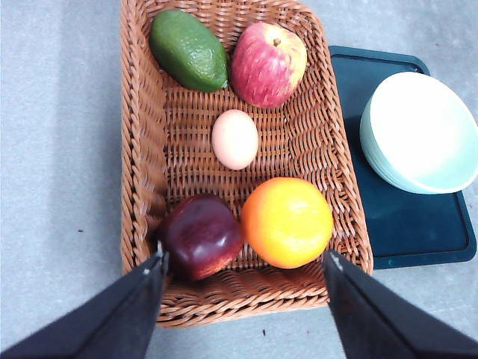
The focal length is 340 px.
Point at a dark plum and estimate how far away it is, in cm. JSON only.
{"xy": [200, 235], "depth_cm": 24.4}
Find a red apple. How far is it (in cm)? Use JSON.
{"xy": [268, 63], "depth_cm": 30.2}
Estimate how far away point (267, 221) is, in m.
0.267
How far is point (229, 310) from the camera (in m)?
0.242
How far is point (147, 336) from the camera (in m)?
0.106
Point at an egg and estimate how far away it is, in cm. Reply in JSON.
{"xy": [235, 139], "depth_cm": 30.4}
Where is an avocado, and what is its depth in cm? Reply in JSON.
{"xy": [188, 50], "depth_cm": 30.2}
